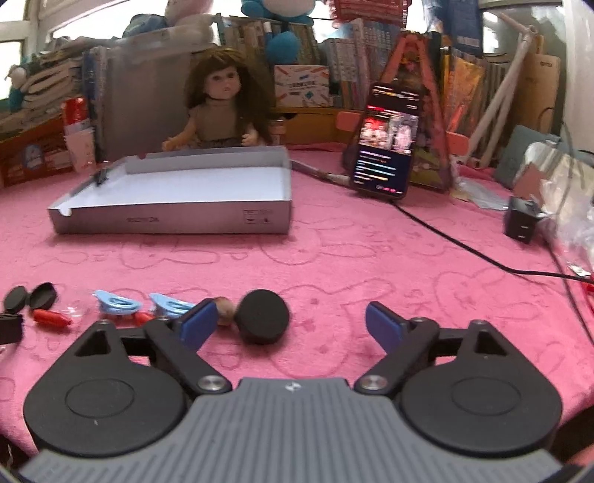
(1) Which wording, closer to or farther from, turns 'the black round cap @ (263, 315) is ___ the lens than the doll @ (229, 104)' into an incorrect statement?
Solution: farther from
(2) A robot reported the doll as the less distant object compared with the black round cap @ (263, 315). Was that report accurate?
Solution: no
